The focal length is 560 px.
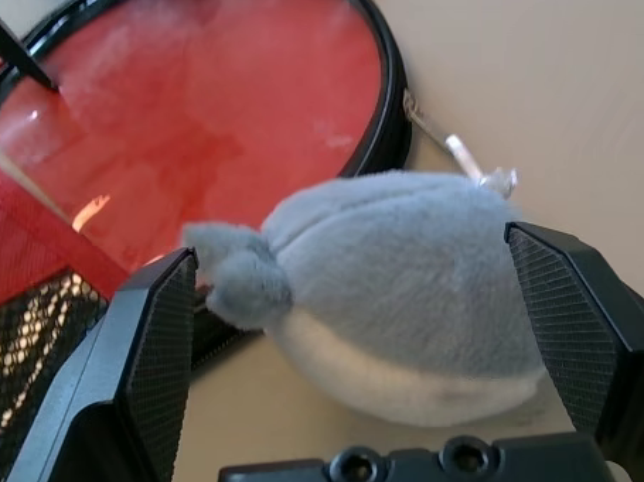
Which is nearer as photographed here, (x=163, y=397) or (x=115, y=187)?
(x=163, y=397)

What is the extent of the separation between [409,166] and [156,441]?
0.523 ft

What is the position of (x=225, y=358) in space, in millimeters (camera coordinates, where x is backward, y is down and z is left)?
(-218, 45, 37)

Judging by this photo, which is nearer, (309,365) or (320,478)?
(320,478)

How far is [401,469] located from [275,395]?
0.151m

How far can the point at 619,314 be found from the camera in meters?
0.087

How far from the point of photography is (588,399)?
0.305 ft

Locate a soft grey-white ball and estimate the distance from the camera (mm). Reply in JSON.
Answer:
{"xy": [392, 294], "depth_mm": 155}

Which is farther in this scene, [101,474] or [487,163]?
[487,163]

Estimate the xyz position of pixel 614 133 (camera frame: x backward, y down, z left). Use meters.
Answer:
(-0.212, -0.042, -0.116)

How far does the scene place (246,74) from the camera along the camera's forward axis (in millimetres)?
243

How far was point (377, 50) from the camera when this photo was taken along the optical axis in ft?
0.756

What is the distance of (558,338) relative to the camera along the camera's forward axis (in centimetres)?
10.6

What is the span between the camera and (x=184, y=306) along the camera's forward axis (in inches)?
4.68

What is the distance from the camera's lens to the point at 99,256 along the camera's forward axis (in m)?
0.216

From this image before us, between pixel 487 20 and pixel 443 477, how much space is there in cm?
22.4

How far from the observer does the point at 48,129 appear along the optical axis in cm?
24.7

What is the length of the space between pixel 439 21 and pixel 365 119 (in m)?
0.066
